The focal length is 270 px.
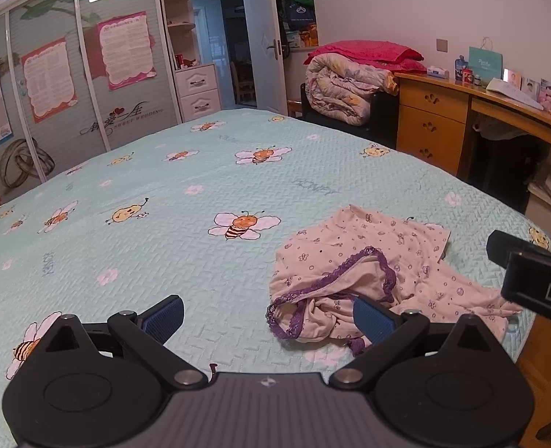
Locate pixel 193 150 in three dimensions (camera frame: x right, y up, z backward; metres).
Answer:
(-0.317, 0.290, -1.001)

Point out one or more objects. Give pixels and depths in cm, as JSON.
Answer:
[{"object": "crumpled pale pink garment", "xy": [375, 272], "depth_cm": 36.3}, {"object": "mint bedspread", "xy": [199, 188], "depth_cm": 72.5}]

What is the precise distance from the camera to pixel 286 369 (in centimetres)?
30.0

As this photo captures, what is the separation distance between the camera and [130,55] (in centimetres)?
167.6

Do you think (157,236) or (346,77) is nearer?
(157,236)

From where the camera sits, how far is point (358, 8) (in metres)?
1.621

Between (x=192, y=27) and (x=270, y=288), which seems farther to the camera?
(x=192, y=27)

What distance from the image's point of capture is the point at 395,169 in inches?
28.54

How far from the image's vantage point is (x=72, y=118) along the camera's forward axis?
1644 millimetres

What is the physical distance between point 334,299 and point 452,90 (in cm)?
122.4

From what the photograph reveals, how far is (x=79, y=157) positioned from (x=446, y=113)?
8.585 ft

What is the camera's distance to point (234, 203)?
637 mm

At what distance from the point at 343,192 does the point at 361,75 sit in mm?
1034

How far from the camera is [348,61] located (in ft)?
4.431

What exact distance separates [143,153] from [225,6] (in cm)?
411.3

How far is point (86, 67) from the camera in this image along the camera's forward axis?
4.960 feet

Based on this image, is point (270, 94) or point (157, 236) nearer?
point (157, 236)

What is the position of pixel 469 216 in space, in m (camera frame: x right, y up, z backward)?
(0.452, 0.021, -0.515)
